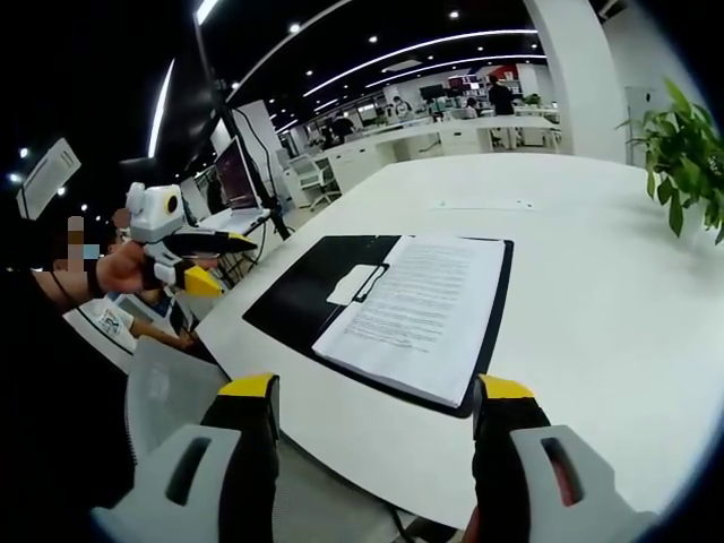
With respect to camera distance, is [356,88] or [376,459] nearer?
[376,459]

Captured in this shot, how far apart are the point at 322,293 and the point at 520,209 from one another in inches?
18.60

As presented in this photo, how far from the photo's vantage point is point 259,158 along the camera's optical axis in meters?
3.771

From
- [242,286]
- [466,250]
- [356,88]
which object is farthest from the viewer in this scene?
[356,88]

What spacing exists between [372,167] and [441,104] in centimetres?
352.4

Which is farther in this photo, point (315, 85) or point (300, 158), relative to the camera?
point (315, 85)

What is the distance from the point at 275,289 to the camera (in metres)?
0.529

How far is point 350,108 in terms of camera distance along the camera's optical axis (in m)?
4.985

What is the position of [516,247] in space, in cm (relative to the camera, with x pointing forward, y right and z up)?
(36.7, 25.8, 5.3)

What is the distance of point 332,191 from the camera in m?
3.452

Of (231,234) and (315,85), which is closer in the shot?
(231,234)

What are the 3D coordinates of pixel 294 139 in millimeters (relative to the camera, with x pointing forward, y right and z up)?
(5012, -1876, 3390)

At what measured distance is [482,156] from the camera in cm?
86.9

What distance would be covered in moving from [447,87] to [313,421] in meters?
6.238

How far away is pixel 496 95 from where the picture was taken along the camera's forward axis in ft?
9.478

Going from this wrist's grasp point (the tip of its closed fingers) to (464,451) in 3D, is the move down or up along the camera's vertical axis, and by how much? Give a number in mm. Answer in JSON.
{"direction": "down", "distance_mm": 104}

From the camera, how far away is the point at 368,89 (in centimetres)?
469.2

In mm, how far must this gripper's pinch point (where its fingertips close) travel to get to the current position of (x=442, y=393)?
131

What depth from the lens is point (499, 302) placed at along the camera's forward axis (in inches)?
11.51

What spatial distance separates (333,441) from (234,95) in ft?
17.207

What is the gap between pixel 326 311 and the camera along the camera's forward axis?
405mm

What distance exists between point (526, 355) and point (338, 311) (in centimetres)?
29.0

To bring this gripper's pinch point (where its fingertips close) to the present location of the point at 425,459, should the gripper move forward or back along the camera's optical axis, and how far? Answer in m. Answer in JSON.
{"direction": "forward", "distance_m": 0.051}

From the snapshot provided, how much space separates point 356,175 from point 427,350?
112.14 inches

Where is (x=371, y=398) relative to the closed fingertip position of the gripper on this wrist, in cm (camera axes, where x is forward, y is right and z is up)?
(12.7, -0.3, -7.9)

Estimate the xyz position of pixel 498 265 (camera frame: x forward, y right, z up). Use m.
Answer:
(0.341, 0.202, 0.018)

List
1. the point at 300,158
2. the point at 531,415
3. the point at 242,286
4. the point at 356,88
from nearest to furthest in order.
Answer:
the point at 531,415, the point at 242,286, the point at 300,158, the point at 356,88
